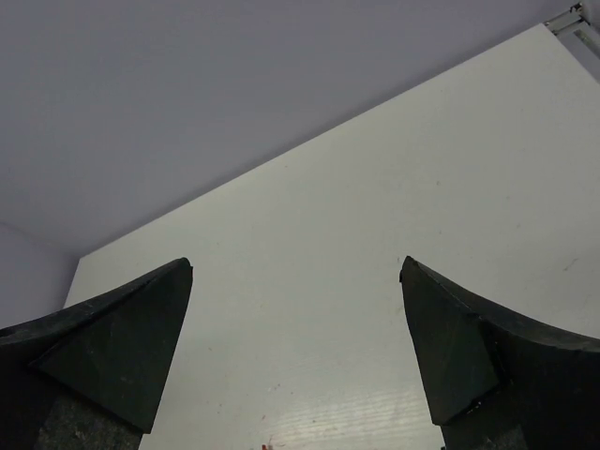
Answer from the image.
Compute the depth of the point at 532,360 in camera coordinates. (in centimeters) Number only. 6.2
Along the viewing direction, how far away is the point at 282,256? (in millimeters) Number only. 578
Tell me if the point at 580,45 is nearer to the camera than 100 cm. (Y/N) Y
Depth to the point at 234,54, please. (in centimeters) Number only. 54.7
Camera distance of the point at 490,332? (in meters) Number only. 0.079
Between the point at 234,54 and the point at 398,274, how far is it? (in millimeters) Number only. 396
